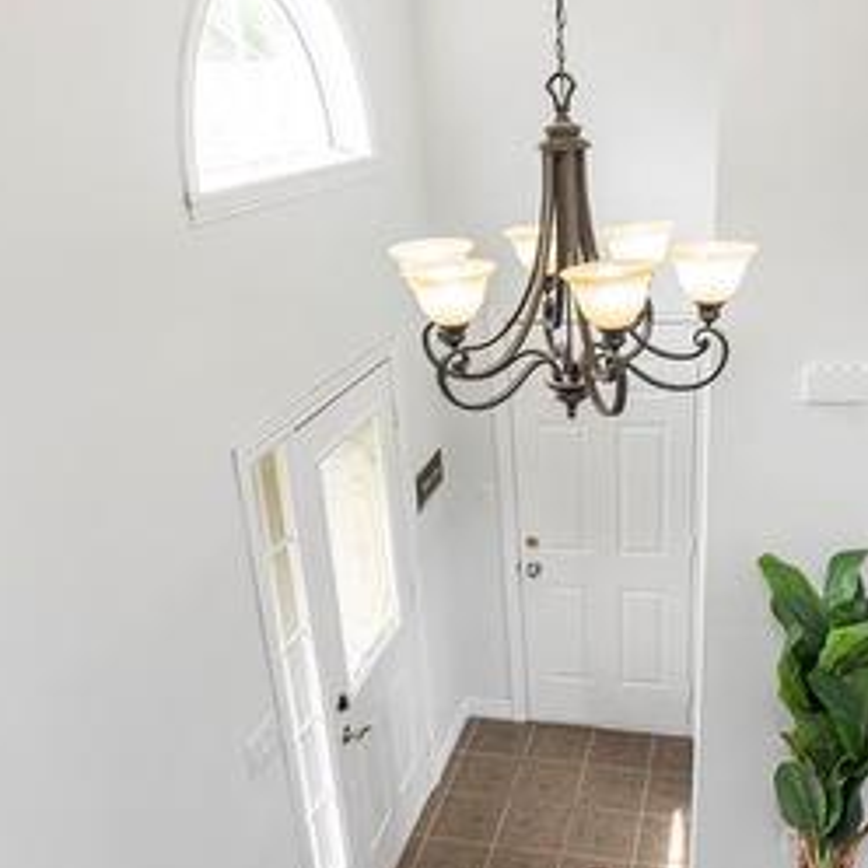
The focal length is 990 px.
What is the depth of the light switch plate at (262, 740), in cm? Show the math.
Endpoints: (272, 714), (249, 774)
Real size ≈ 19.4 cm
Size in pixels = √((272 − 249)² + (774 − 714)²) = 64 px
Distance from the camera = focal length × real size / size in pixels = 990 × 19.4 / 64 = 300.1 cm
